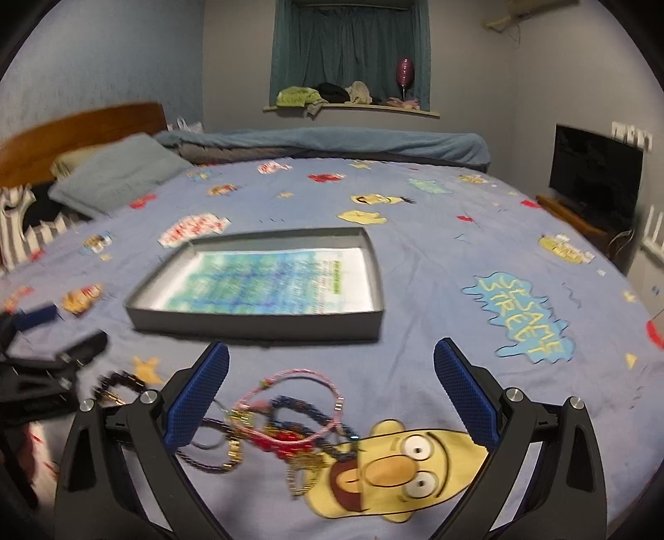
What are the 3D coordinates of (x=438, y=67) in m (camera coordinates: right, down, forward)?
(1.000, -1.864, 1.593)

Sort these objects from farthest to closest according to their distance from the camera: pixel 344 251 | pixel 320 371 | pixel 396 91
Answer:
pixel 396 91 > pixel 344 251 > pixel 320 371

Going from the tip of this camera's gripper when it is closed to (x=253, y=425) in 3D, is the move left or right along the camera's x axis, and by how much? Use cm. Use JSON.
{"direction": "left", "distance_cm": 5.9}

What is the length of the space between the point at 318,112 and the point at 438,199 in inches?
75.23

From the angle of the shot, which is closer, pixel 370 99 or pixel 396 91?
pixel 370 99

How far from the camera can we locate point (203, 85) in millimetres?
1796

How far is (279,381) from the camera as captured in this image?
19.8 centimetres

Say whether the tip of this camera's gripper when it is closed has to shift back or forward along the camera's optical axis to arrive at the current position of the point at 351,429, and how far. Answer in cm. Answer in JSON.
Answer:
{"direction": "forward", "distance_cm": 3.4}

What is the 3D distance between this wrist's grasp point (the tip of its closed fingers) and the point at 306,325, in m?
0.096

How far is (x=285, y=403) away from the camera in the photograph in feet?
0.589

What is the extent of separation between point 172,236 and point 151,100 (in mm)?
1708

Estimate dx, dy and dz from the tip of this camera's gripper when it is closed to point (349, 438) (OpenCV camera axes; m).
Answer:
(0.014, 0.084, 0.029)

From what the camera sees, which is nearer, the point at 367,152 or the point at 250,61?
the point at 367,152

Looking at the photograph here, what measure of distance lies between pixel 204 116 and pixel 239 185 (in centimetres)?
199.1

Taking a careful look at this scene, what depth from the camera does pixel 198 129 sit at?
1.696 metres

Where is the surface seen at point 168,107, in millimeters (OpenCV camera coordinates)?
(-1288, -1323, 1424)

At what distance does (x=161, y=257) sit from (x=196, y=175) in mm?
690

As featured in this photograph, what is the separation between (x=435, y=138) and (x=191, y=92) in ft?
7.032

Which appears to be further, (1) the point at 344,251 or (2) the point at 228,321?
(1) the point at 344,251

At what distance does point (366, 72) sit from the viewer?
2.166m

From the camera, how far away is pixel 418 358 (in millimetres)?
209

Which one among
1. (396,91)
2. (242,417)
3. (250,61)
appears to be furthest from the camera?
(396,91)

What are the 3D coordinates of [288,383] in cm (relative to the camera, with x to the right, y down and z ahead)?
(-3.3, 9.2, 19.7)

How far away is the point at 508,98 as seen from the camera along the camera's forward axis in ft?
5.098

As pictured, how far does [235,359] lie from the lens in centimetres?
21.8

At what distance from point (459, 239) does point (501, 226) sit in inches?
6.53

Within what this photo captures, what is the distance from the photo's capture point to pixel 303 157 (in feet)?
3.791
